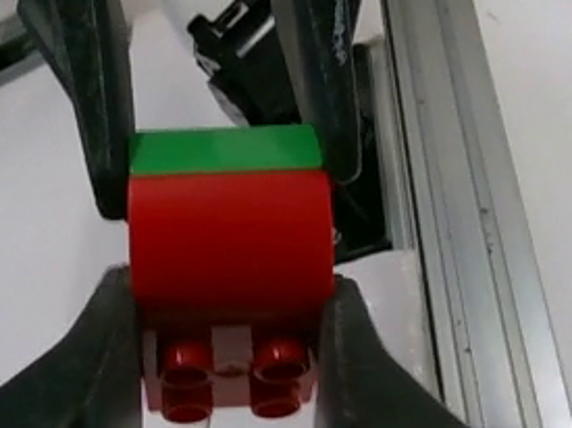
So how far away from us is the red brick @ x=227, y=242 in this picture? (in centimeters)
Answer:
13.0
So how far away from us is point x=439, y=23 in this picture? (in centimeters)
Answer:
62.3
So how far away from us is point x=165, y=281 in this picture? (in centimeters)
Answer:
13.1
So how far away from us is point x=115, y=362 in this picture? (in centimeters)
Answer:
11.2
So how far away from us is point x=352, y=104 in this picture? (in centimeters)
Answer:
13.3
So how far away from us is point x=82, y=296 in this picture? (in centimeters)
Answer:
64.6
For this image, determine the depth of point x=75, y=28. (in centimeters)
Answer:
12.9
Quick one: depth of point x=473, y=296? (in centimeters)
Answer:
47.4
